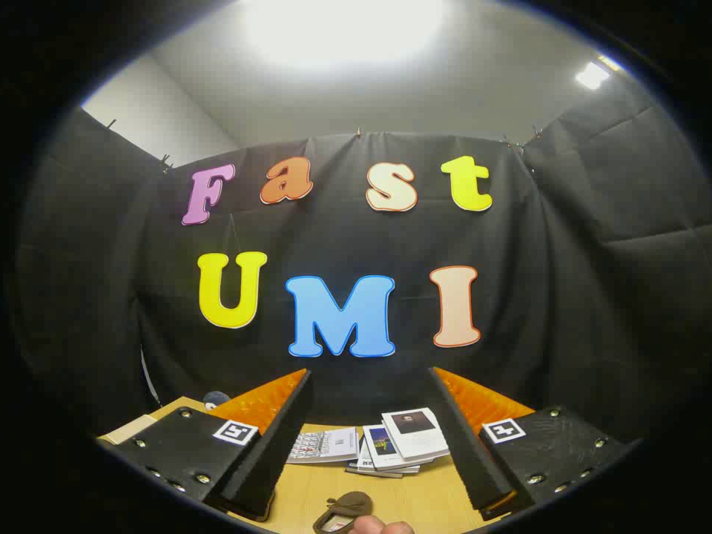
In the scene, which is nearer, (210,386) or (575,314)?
(575,314)

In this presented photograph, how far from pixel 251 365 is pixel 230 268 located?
42.9 cm

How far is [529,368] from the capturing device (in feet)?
2.166

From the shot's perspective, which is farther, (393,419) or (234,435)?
(393,419)

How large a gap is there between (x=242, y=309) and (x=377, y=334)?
50.0 centimetres

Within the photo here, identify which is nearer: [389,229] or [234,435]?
[234,435]

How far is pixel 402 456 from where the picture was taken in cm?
40.8

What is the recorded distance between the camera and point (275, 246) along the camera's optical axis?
0.846m

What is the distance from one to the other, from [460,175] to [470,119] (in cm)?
140.0

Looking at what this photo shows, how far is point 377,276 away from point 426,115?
1806 mm

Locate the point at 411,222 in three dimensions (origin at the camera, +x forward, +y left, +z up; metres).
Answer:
(0.813, -0.189, 0.179)

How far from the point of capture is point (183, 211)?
3.062ft

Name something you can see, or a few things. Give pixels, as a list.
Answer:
- wooden table [432,497]

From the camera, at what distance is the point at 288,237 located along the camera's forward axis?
0.846 meters

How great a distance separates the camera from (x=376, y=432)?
21.82 inches

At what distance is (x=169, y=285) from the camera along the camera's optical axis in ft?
2.872

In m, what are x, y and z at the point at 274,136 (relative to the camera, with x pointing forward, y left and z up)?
(1.917, 0.791, 1.422)

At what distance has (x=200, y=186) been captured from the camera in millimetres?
953
